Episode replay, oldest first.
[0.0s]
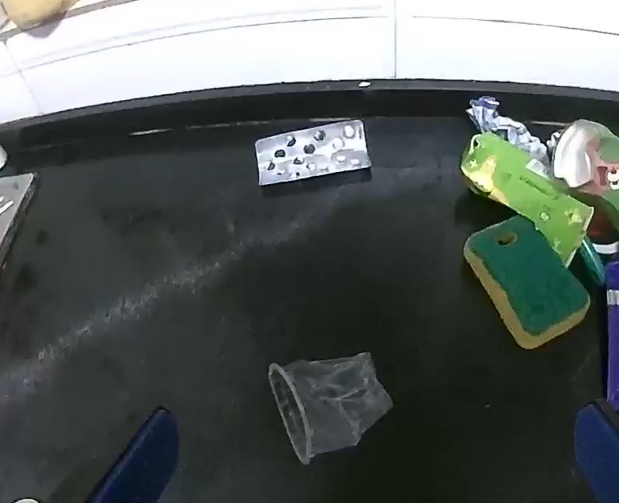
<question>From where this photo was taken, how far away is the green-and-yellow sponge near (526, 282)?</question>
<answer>Approximately 34.8 centimetres</answer>
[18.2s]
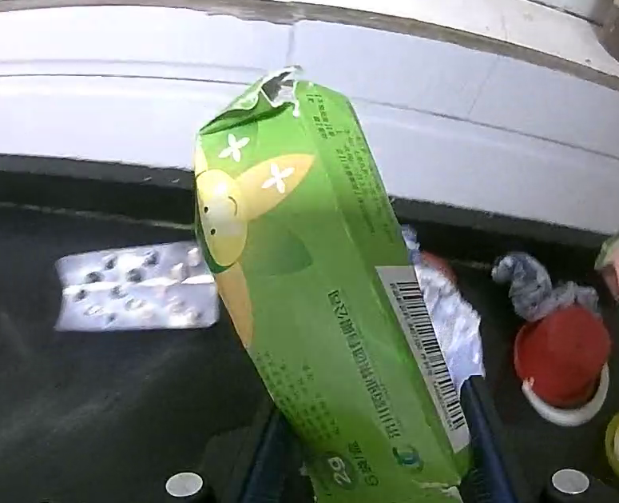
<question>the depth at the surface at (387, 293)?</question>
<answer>Approximately 9.7 centimetres</answer>
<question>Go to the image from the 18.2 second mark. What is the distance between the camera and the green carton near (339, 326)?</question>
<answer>Approximately 9.7 centimetres</answer>
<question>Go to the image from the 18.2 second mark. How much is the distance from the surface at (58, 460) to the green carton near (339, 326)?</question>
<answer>Approximately 23.6 centimetres</answer>
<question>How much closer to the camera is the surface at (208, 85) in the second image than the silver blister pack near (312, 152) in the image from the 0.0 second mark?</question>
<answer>21.4 centimetres</answer>
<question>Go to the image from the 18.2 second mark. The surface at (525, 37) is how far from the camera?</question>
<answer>Approximately 23.8 centimetres</answer>
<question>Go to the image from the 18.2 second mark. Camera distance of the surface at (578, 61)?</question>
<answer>Approximately 23.5 centimetres</answer>
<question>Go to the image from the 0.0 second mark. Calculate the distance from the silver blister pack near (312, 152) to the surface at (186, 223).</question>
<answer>Approximately 14.4 centimetres</answer>
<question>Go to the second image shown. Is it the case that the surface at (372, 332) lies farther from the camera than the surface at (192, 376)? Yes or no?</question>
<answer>No</answer>
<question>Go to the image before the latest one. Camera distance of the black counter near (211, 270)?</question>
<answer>Approximately 43.2 centimetres</answer>
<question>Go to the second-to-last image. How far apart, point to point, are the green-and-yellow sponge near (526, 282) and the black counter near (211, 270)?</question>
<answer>Approximately 26.7 centimetres</answer>
